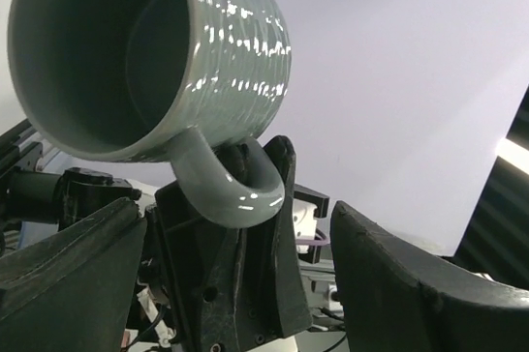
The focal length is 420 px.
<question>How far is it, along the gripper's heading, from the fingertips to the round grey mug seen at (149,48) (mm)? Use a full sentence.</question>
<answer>The forward offset of the round grey mug seen at (149,48) from the gripper's fingertips along the tool axis is 91 mm.</answer>
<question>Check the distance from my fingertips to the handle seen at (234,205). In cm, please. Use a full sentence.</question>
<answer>From the fingertips, the distance to the handle seen at (234,205) comes to 1.4 cm.</answer>
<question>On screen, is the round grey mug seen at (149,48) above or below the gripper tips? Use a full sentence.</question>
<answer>The round grey mug seen at (149,48) appears above the gripper tips in the shot.</answer>
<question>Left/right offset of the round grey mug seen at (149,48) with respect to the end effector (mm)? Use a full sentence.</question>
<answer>I need to move sideways to line up with the round grey mug seen at (149,48), and the move is 45 mm to the left.</answer>
